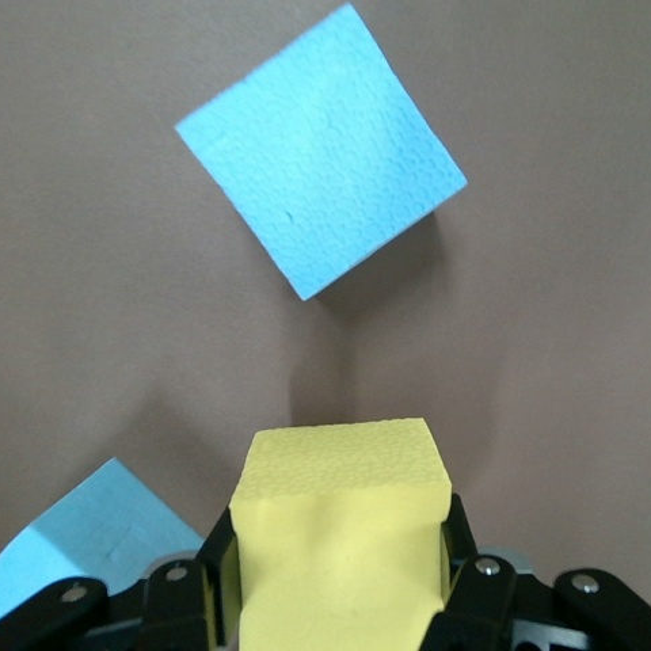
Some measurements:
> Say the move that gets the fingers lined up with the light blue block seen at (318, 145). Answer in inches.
left 0.3 and up 4.4
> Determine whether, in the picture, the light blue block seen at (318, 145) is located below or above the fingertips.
above
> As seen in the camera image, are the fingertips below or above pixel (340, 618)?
above
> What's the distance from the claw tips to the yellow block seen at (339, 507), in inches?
1.5
